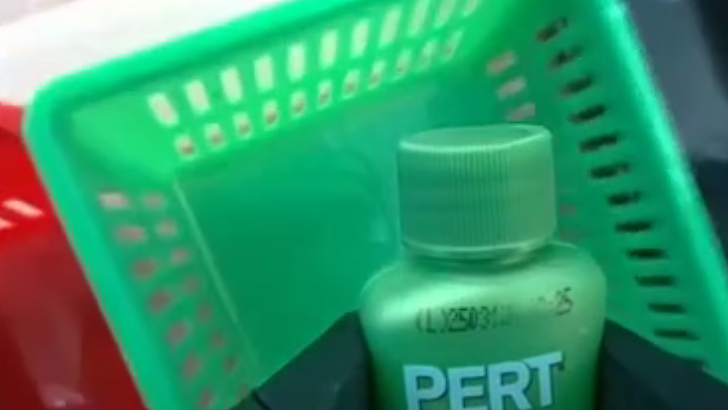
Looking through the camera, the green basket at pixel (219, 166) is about 0.167 metres away.
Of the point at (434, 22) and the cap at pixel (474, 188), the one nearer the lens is the cap at pixel (474, 188).
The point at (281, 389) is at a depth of 0.077 metres.
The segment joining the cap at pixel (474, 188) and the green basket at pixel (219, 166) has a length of 0.099 metres.
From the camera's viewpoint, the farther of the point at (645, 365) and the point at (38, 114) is the point at (38, 114).
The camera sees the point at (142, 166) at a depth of 0.147 metres.
